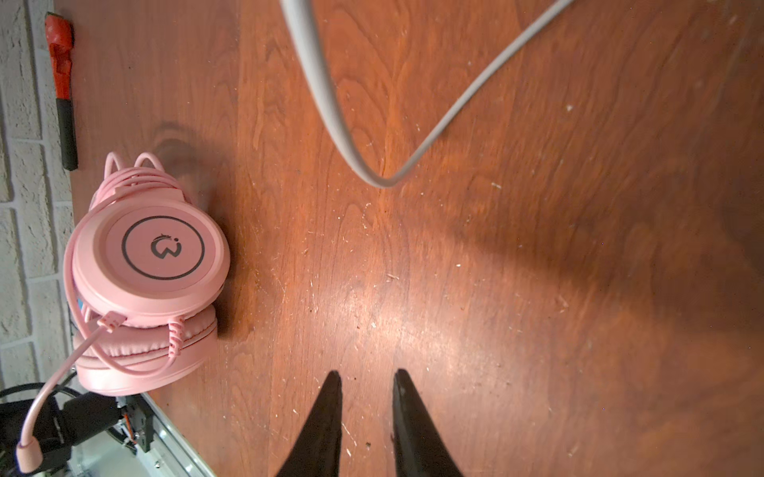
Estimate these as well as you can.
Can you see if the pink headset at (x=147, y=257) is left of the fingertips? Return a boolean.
True

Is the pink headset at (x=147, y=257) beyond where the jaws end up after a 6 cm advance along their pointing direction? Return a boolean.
True

